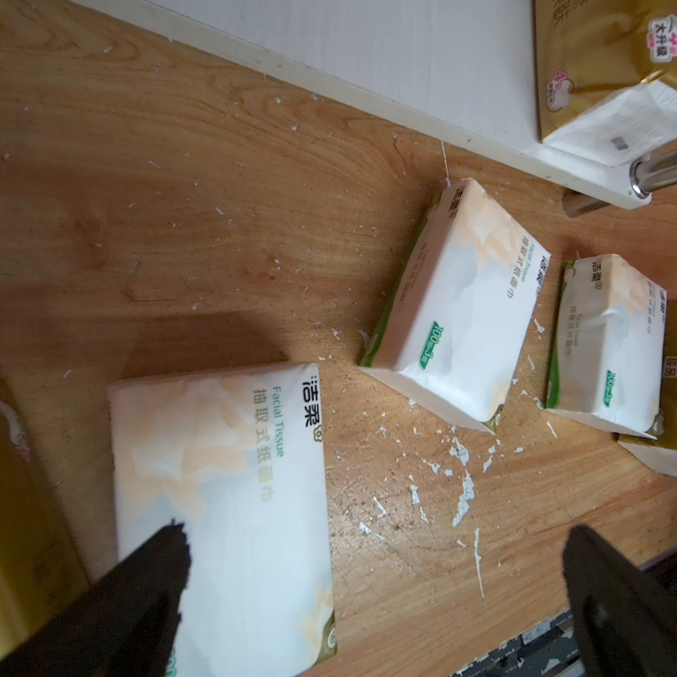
Input: What is the separation between the fingertips and the white box at (x=215, y=435) in inches? Roughly is fine. Return JSON.
Output: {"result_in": 4}
